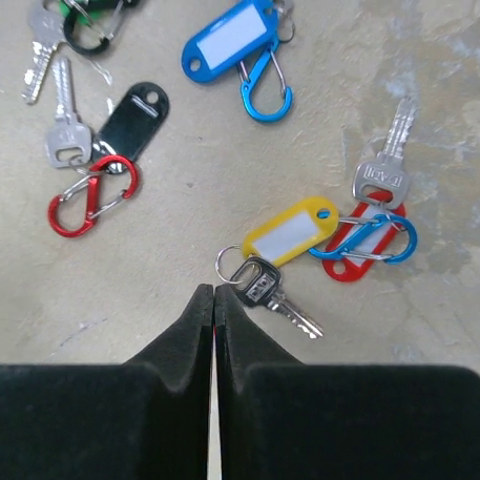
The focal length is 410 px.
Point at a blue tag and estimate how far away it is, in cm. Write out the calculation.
Position in the image: (248, 25)
Opposite edges: (216, 19), (243, 58)
Apparent size = √((243 - 216)² + (58 - 19)²) = 47 px
Real size ≈ 2.2 cm
Distance = focal length · real size / apparent size = 410 · 2.2 / 47 = 19.2 cm
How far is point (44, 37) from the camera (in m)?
0.197
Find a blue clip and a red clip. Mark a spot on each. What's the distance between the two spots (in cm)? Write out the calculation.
Blue clip: at (370, 225), depth ≈ 19.1 cm
Red clip: at (89, 181), depth ≈ 19.8 cm
Gap across the image ≈ 13.4 cm
Depth gap = 19.8 - 19.1 = 0.7 cm
Straight-line distance = √(gap across the image² + depth gap²) = √(13.4² + 0.7²) = 13.4 cm
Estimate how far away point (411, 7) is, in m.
0.188
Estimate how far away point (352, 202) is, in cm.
19.8
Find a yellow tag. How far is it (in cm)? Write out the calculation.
Position in the image: (307, 223)
Opposite edges: (256, 255), (335, 207)
Apparent size = √((335 - 256)² + (255 - 207)²) = 92 px
Real size ≈ 4.3 cm
Distance = focal length · real size / apparent size = 410 · 4.3 / 92 = 19.2 cm
